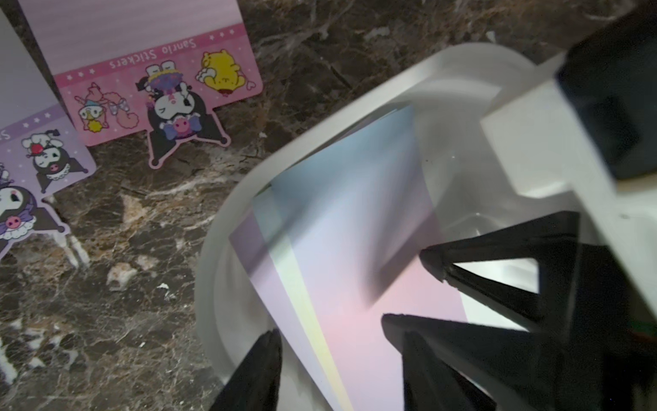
The z-distance from the camera to the spot at pixel (x=144, y=363) is 18.1 centimeters.
By my estimate, the spot at pixel (x=206, y=113) is 15.5 centimeters from the camera.
In this image, the depth of the spot at pixel (x=40, y=235) is roughly 15.6 centimeters.
From the viewpoint of this photo, the spot at pixel (x=370, y=4) is 15.6 centimeters away.
The depth of the spot at pixel (x=393, y=341) is 14.5 centimeters.
